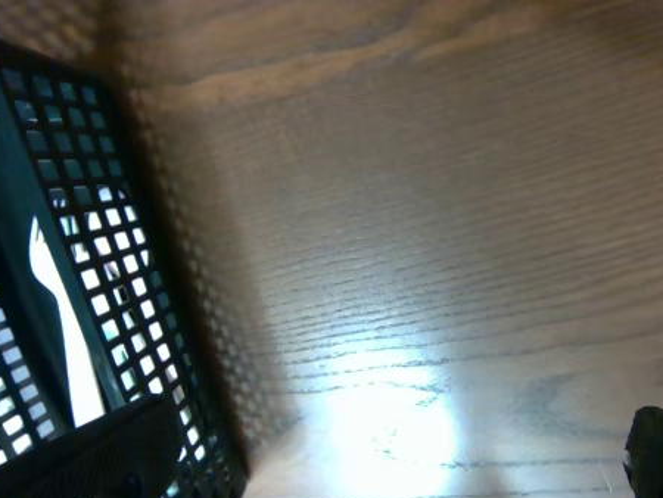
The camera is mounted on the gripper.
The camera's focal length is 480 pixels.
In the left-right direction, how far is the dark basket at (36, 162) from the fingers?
left by 145 mm
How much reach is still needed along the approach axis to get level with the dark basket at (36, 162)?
115 mm
